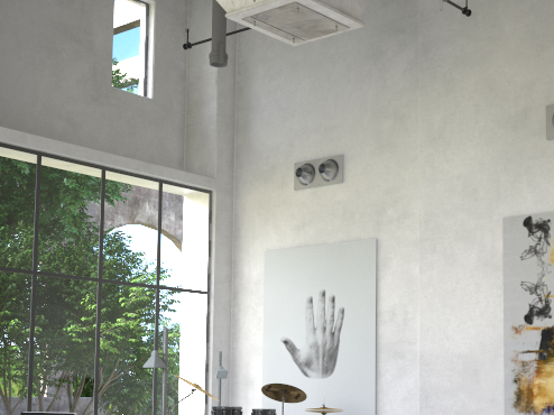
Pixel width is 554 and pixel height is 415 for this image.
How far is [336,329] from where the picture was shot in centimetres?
1531

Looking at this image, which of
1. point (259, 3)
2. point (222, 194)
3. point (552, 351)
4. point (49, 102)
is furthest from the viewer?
point (222, 194)

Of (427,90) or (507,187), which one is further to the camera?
(427,90)

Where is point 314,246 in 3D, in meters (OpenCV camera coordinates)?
(0.61, 0.63, 15.88)

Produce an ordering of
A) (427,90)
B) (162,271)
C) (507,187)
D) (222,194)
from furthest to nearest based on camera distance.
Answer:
(162,271), (222,194), (427,90), (507,187)

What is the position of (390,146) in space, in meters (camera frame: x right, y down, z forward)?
(1.75, -0.93, 15.18)

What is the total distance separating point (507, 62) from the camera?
44.2 ft

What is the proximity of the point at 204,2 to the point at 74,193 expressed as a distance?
62.1ft

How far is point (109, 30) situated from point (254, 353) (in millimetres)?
5845

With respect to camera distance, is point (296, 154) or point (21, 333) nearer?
point (296, 154)

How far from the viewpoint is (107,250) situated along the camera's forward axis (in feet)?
116

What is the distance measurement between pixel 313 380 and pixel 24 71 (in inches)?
255

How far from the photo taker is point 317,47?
1653 centimetres

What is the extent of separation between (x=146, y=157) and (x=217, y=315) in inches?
116

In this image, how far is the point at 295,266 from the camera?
52.8 ft

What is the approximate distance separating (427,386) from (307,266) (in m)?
3.27

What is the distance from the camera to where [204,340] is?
124ft

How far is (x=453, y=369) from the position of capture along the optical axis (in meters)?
13.3

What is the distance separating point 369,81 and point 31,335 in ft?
21.0

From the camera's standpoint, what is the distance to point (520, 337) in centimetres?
1264

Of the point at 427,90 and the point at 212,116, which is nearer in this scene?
the point at 427,90

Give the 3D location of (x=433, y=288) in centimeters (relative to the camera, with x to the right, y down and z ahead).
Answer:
(220, 114, 1371)

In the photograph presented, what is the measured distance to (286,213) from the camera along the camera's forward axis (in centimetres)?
1645
